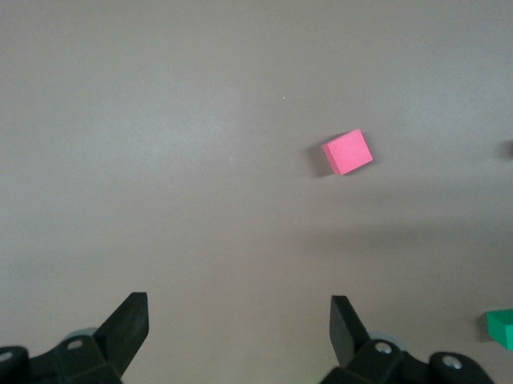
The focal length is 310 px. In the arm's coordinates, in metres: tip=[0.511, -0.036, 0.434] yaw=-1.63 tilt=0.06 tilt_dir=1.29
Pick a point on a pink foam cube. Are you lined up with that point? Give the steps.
Pink foam cube: pixel (348, 152)
Spot straight below the gripper: (267, 210)
Gap right in the picture ≈ 0.140 m
Gap up in the picture ≈ 0.104 m
Picture right, in the arm's axes = (cos(yaw), sin(yaw)) = (cos(-1.63), sin(-1.63)) = (-0.059, -0.998)
Picture up, in the arm's axes = (-sin(yaw), cos(yaw)) = (0.998, -0.059)
Move = gap right × picture right + gap up × picture up = 0.140 × (-0.059, -0.998) + 0.104 × (0.998, -0.059) = (0.096, -0.146) m
Target = tip + move = (0.511, -0.036) + (0.096, -0.146) = (0.607, -0.182) m
Length of the move = √(0.096² + (-0.146)²) = 0.175 m
Lined up (within 0.02 m)? 0.175 ≥ 0.02, so no
